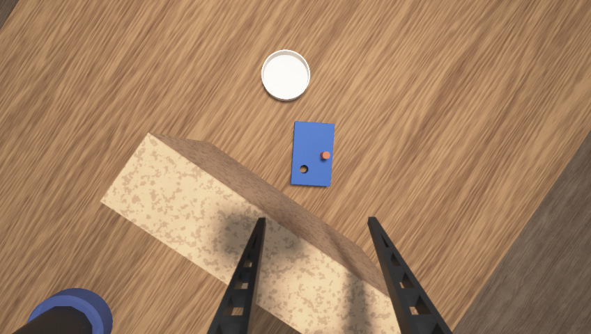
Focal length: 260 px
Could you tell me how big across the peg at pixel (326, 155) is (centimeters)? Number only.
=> 0.8
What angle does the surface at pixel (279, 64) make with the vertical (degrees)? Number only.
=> 90
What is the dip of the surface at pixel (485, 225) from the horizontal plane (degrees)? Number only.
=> 0
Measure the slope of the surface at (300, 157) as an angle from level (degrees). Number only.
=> 0
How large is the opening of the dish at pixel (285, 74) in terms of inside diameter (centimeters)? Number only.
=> 5.6
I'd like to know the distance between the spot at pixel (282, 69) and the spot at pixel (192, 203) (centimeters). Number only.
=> 21.3
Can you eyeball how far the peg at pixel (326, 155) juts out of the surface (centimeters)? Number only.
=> 2.2
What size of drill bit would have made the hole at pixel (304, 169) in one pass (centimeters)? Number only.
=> 1.1
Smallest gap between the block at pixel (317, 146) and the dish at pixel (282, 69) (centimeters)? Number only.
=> 2.8
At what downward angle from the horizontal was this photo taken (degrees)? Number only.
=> 86
